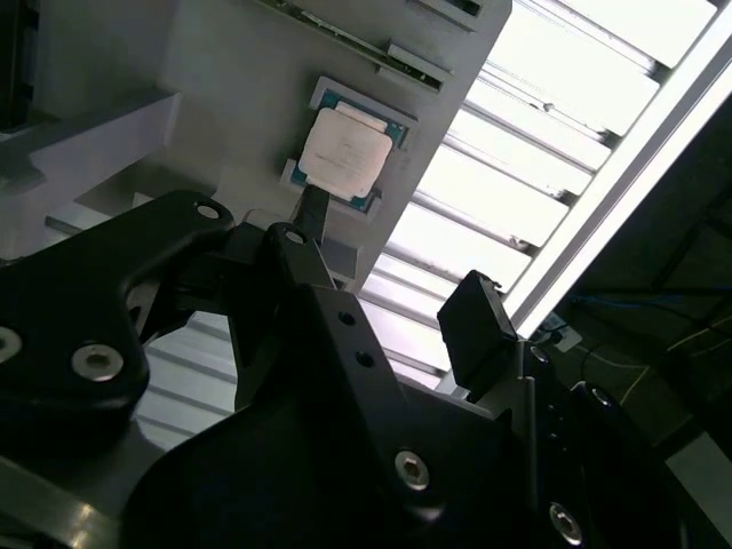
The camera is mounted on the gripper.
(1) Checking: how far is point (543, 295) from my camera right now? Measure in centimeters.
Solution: 31.3 centimeters.
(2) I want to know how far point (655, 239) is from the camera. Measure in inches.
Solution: 45.8 inches.
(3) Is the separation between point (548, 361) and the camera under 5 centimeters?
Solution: Nope.
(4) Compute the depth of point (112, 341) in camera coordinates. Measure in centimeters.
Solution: 6.3 centimeters.
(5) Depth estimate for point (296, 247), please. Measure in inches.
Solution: 4.2 inches.
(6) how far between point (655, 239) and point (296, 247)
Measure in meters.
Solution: 1.311 meters.
